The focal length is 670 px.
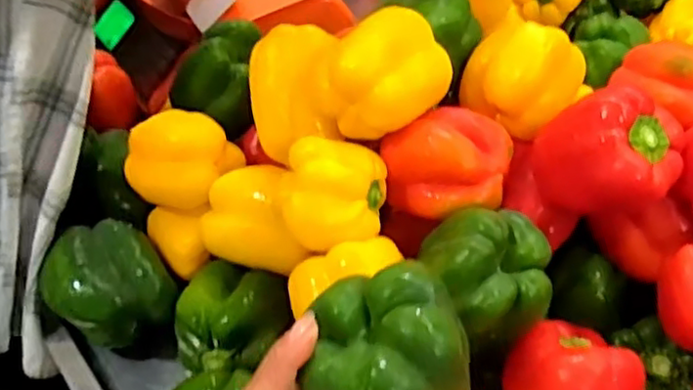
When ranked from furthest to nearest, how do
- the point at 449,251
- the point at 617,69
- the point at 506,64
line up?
the point at 617,69 > the point at 506,64 > the point at 449,251

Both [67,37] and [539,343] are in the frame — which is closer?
[539,343]

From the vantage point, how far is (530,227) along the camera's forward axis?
1.575 ft

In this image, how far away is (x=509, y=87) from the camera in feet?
1.769

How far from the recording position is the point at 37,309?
2.002 feet

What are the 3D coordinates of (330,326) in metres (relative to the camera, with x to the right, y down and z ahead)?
(-0.008, 0.073, 0.377)

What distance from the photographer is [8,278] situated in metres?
0.607

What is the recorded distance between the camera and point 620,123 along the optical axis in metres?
0.460

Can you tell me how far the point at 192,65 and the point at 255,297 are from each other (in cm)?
23.0

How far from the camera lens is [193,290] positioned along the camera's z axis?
0.572 m

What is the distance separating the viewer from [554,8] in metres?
0.831

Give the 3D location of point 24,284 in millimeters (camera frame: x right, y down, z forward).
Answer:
(-275, 77, 612)

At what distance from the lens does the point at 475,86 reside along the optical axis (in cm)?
56.1

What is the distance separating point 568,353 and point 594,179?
12.3 centimetres

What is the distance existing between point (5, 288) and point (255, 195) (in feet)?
0.751

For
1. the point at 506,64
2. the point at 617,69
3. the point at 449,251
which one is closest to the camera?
the point at 449,251

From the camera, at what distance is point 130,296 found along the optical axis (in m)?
0.585

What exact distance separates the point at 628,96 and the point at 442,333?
24.1 cm

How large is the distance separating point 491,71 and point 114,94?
43.8 centimetres

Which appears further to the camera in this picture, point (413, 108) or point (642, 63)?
point (642, 63)

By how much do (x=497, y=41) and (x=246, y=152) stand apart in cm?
25.6

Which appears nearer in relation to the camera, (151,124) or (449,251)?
(449,251)

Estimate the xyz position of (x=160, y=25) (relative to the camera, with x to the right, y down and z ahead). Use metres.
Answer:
(-0.220, -0.203, 0.824)
